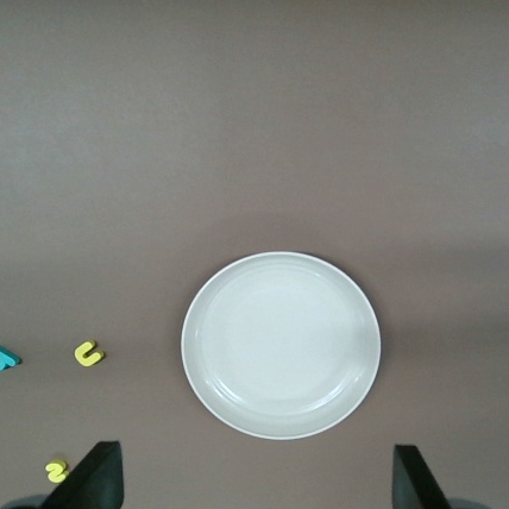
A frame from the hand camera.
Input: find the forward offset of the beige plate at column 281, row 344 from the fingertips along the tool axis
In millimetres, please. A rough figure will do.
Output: 313
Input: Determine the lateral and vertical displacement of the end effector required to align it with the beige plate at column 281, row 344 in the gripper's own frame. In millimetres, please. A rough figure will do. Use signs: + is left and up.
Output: [-3, -36]
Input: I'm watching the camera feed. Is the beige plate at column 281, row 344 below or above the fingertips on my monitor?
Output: above
